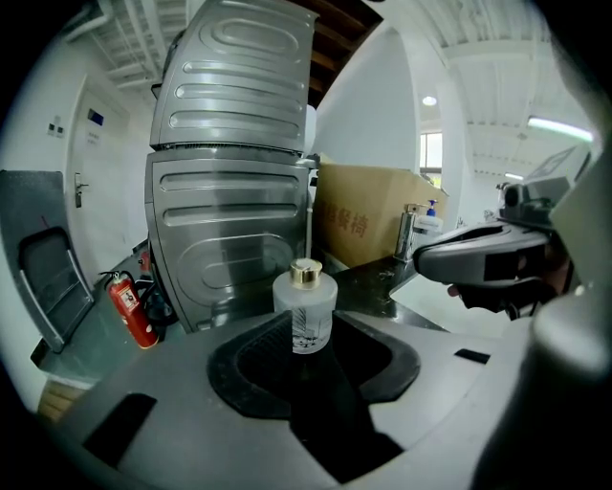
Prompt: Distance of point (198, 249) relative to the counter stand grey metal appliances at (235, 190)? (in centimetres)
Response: about 20.1 cm

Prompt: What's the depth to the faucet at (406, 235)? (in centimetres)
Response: about 37.5 cm

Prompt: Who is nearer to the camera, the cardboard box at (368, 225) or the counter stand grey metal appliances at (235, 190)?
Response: the counter stand grey metal appliances

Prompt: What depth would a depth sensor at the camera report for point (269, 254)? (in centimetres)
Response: about 48.3 cm

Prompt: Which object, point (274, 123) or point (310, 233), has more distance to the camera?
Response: point (310, 233)

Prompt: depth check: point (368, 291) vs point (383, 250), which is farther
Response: point (383, 250)

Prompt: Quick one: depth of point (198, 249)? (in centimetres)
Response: about 35.7 cm

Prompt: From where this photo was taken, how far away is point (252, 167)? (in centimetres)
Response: about 37.4 cm

